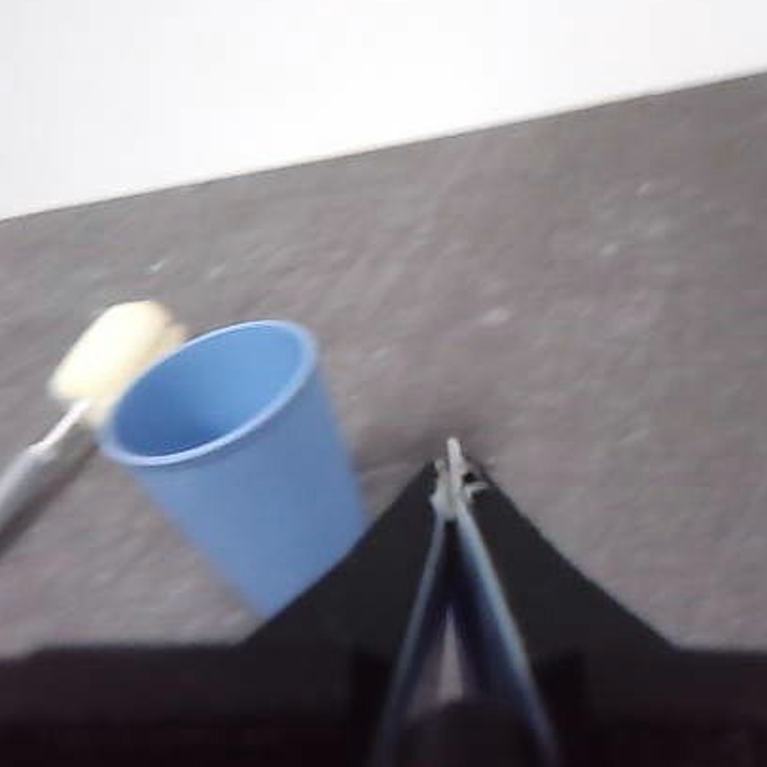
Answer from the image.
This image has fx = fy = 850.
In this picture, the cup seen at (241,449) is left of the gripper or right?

Left

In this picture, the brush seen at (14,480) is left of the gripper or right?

Left

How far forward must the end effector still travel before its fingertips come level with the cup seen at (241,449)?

Roughly 0.135 m

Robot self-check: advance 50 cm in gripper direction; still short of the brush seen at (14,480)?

No

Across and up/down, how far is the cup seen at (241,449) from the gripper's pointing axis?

0.070 m to the left / 0.072 m down

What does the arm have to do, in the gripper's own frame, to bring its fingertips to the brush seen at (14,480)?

0.238 m to the left / 0.180 m down / 0.290 m forward

